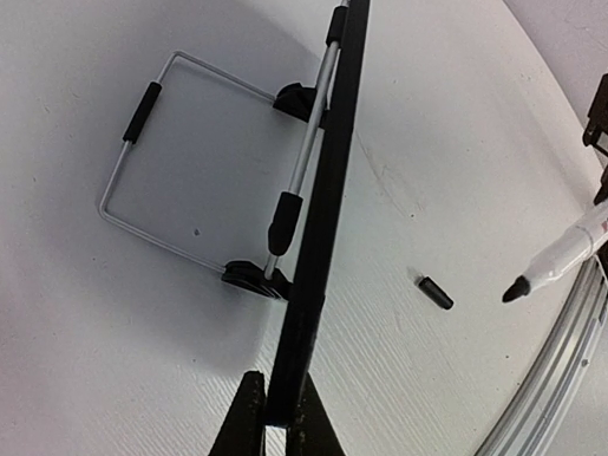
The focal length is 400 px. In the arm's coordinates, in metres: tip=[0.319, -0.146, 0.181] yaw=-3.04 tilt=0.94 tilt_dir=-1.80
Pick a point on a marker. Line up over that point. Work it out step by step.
Marker: at (603, 221)
Going straight down, the gripper lands at: (172, 359)
Offset right in the image ≈ 0.069 m
Offset up in the image ≈ 0.032 m
Image right, in the arm's axes = (cos(yaw), sin(yaw)) = (cos(-3.04), sin(-3.04)) = (-0.995, -0.101)
Image up, in the arm's axes = (-sin(yaw), cos(yaw)) = (0.101, -0.995)
Move = offset right × image right + offset up × image up = 0.069 × (-0.995, -0.101) + 0.032 × (0.101, -0.995) = (-0.065, -0.039) m
New position = tip + move = (0.319, -0.146) + (-0.065, -0.039) = (0.254, -0.185) m
Length of the move = √((-0.065)² + (-0.039)²) = 0.076 m
Lined up before moving (within 0.02 m)? 0.076 ≥ 0.02, so no
